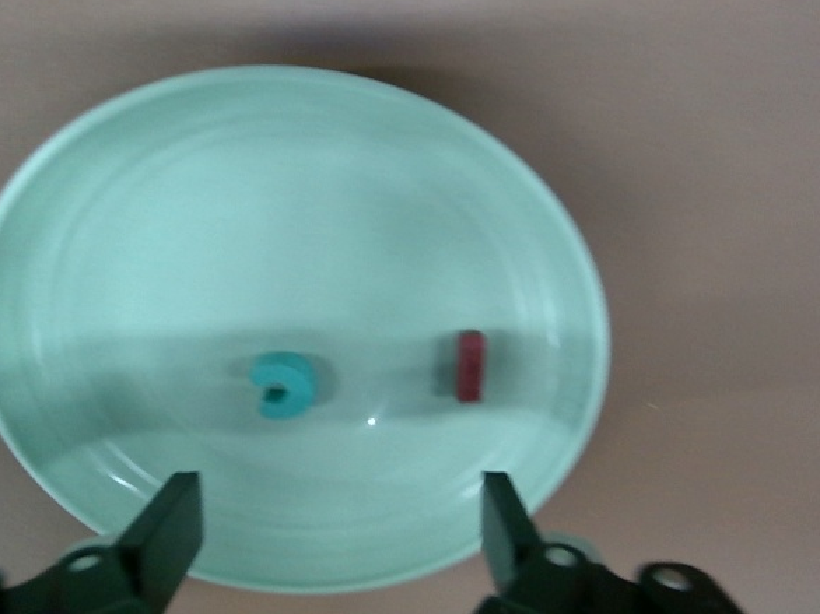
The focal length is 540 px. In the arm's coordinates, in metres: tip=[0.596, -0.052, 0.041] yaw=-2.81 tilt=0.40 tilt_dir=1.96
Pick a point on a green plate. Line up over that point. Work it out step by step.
Green plate: pixel (227, 216)
Where the gripper would land: (345, 406)
Error right in the image ≈ -0.033 m
Error up in the image ≈ 0.074 m
Image right, in the arm's axes = (cos(yaw), sin(yaw)) = (cos(-2.81), sin(-2.81)) = (-0.946, -0.326)
Image up, in the arm's axes = (-sin(yaw), cos(yaw)) = (0.326, -0.946)
Move = error right × image right + error up × image up = -0.033 × (-0.946, -0.326) + 0.074 × (0.326, -0.946) = (0.055, -0.059) m
Target = tip + move = (0.596, -0.052) + (0.055, -0.059) = (0.651, -0.111) m
Distance to move = √(0.055² + (-0.059)²) = 0.081 m
Lined up before moving (within 0.02 m)? 0.081 ≥ 0.02, so no
